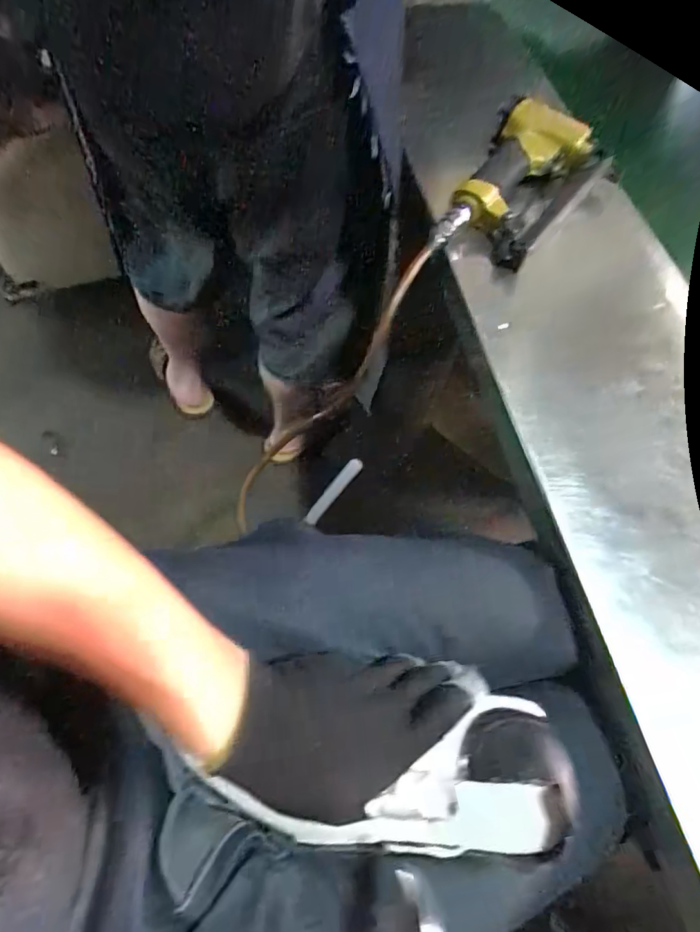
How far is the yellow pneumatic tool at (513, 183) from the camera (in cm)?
53.3
